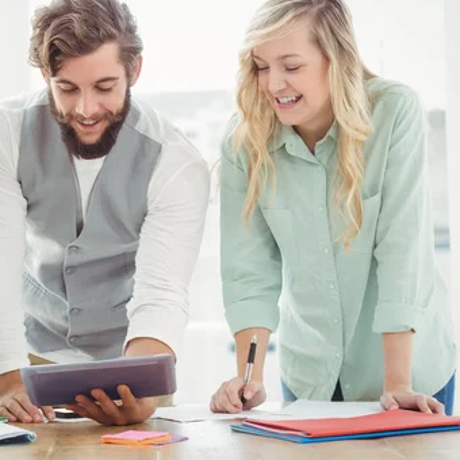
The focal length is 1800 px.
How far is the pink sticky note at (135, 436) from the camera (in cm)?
236.7
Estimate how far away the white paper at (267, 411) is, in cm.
252.8
